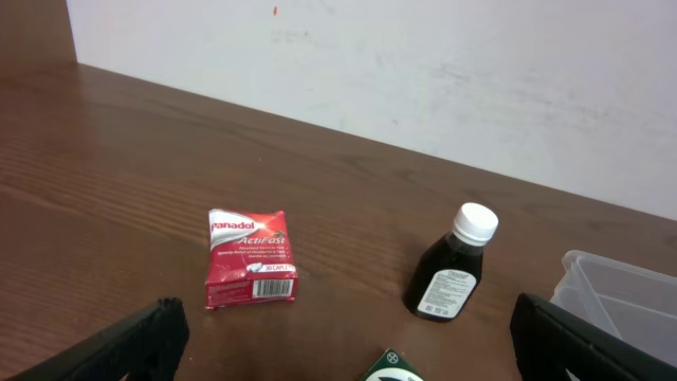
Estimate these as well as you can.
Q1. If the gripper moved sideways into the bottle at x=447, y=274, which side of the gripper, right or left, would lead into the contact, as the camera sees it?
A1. right

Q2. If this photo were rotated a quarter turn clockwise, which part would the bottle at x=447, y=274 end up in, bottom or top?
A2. bottom

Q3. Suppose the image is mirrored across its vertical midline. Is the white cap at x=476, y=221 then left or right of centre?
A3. left

